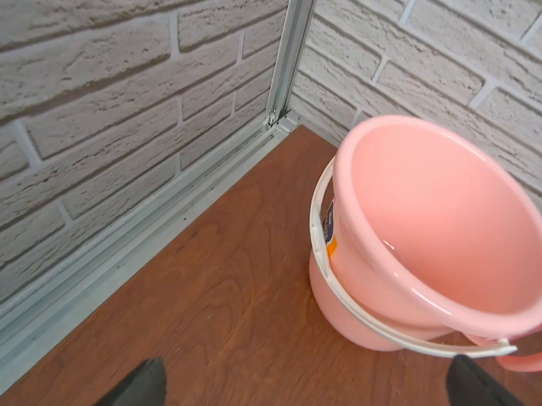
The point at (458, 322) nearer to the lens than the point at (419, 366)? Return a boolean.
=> True
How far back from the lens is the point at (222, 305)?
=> 35.0 centimetres
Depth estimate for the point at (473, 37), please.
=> 36.2 centimetres
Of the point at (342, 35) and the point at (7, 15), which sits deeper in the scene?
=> The point at (342, 35)
